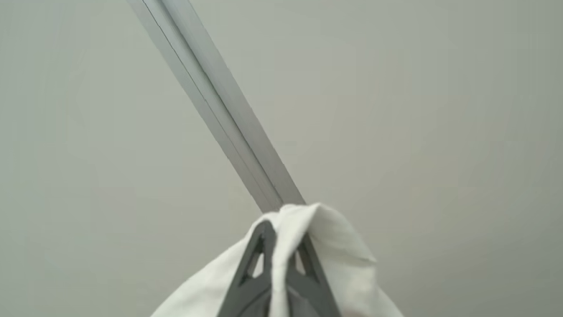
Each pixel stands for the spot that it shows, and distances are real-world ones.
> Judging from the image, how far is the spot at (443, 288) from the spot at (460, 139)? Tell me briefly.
Close to 20.5 cm.
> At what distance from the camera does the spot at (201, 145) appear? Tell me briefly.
It's roughly 50.7 cm from the lens.
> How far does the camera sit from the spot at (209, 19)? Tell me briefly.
Close to 46.4 cm.
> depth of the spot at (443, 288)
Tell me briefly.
Roughly 46.7 cm from the viewpoint.
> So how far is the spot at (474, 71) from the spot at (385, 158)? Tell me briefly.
Best guess: 13.1 cm.
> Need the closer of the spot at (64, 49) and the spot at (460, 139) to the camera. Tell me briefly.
Going with the spot at (460, 139).
